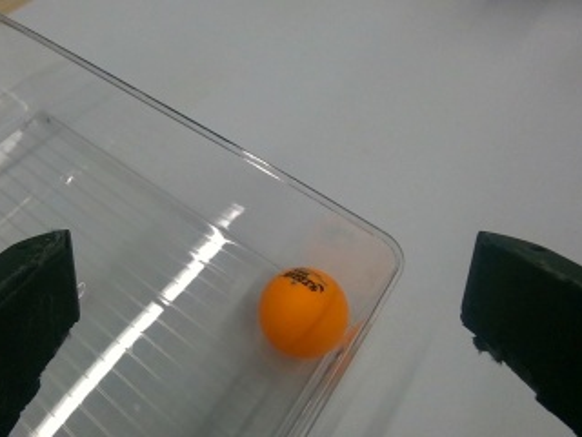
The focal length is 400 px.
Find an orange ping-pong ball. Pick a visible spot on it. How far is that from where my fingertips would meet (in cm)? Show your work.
Where the fingertips would meet: pixel (268, 244), depth ≈ 11.4 cm
Orange ping-pong ball: pixel (304, 310), depth ≈ 16.5 cm
Forward = object depth − fingertip depth = 16.5 − 11.4 = 5.1 cm
Right of the fingertips ≈ 2.0 cm
Down from the fingertips ≈ 3.1 cm
Distance = √(forward² + right² + down²) = √(5.1² + 2.0² + 3.1²) = 6.3 cm
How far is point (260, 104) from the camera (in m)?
0.293
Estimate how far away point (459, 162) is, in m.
0.259
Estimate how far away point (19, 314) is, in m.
0.066
